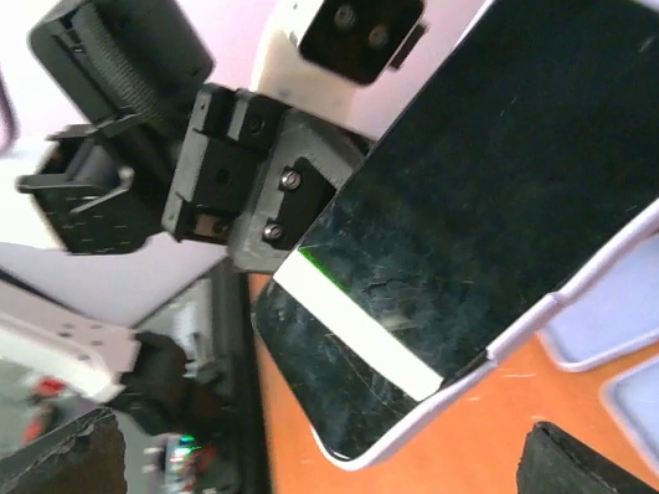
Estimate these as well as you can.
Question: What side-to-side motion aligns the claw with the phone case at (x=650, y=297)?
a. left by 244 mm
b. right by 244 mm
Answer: b. right by 244 mm

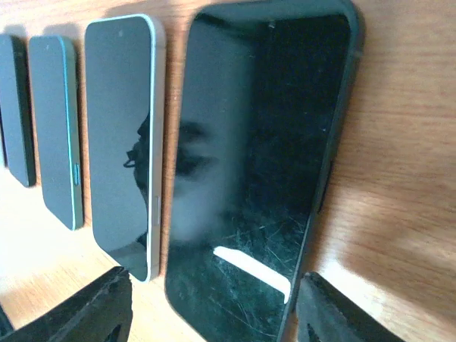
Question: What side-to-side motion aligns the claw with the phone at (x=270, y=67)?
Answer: right by 17 mm

